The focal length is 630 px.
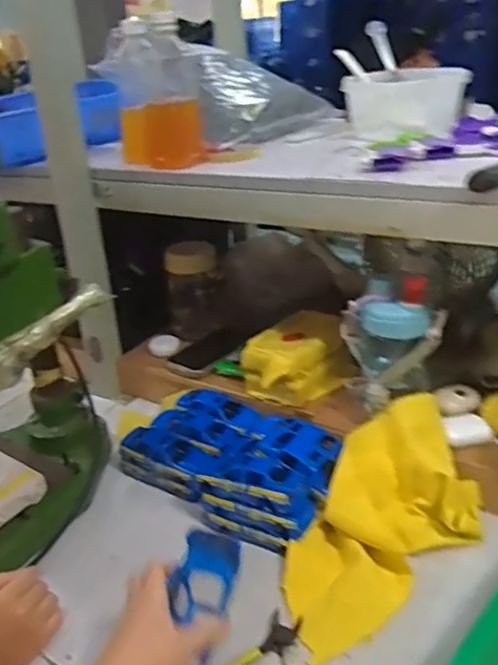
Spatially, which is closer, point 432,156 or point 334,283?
point 432,156

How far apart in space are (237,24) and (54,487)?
941mm

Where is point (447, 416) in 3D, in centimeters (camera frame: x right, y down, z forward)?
(23.9, 10.2, 79.9)

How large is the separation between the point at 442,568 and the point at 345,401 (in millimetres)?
244

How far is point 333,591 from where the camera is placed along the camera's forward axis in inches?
26.14

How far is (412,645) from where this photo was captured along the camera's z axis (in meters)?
0.61

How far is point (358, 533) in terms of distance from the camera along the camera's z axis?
0.71 metres

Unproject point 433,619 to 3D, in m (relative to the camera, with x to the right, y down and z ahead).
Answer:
(0.176, 0.277, 0.634)

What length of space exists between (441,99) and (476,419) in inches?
17.16

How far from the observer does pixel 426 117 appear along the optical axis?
0.90m

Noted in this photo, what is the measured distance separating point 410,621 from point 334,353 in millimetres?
371

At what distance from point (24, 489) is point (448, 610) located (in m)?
0.47

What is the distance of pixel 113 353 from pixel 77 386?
16.7 cm

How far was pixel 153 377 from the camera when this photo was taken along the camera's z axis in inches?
38.03

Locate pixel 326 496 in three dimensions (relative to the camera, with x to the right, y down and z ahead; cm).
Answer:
(8.4, 18.2, 71.8)

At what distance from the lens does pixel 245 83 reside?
0.97m

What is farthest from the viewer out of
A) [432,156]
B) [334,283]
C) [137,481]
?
[334,283]

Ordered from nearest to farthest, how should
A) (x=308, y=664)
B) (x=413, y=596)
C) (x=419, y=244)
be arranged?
1. (x=308, y=664)
2. (x=413, y=596)
3. (x=419, y=244)

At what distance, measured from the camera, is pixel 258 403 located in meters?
0.89

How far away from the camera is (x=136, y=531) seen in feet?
2.56

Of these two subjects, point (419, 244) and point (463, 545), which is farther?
point (419, 244)

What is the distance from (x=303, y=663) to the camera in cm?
58.8

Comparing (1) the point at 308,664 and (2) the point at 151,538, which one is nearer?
(1) the point at 308,664
